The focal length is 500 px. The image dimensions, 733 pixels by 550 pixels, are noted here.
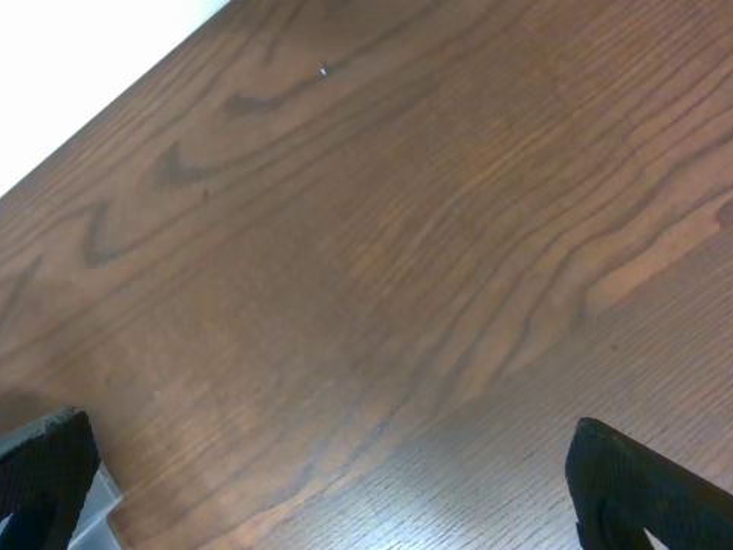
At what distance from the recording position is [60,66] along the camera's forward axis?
356 mm

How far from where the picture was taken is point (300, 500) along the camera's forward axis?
36.3cm

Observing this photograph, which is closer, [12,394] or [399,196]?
[399,196]

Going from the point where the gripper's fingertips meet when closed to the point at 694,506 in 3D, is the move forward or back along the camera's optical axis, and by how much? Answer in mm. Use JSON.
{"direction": "back", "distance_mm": 29}

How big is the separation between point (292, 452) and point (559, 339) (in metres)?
0.206

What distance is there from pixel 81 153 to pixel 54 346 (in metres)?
0.163

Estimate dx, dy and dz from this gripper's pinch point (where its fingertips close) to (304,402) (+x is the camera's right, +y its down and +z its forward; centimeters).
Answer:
(-3.8, 6.0, 27.1)

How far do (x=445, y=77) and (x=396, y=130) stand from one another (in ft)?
0.169

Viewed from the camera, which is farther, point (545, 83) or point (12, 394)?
point (12, 394)

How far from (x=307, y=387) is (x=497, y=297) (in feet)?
0.494

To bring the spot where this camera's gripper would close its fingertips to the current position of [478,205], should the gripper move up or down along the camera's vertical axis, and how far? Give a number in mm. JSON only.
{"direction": "up", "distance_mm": 83}

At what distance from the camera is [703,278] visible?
34.1cm

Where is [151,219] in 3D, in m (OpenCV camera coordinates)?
(-0.173, -0.045, 0.385)

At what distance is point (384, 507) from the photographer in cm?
35.6

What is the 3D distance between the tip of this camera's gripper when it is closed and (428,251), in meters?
0.275

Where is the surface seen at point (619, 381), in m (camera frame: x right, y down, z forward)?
(0.167, 0.071, 0.344)

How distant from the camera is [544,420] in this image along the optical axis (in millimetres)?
348

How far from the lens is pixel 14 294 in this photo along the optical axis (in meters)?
0.396

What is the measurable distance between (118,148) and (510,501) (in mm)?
400

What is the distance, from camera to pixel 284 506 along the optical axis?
14.35 inches

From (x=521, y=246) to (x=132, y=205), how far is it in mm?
301

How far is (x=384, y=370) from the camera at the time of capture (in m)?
0.360

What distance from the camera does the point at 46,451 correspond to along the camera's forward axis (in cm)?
7.9

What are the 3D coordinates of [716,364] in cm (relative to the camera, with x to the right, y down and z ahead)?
(22.5, 5.8, 33.8)

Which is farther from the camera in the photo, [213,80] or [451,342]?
[213,80]
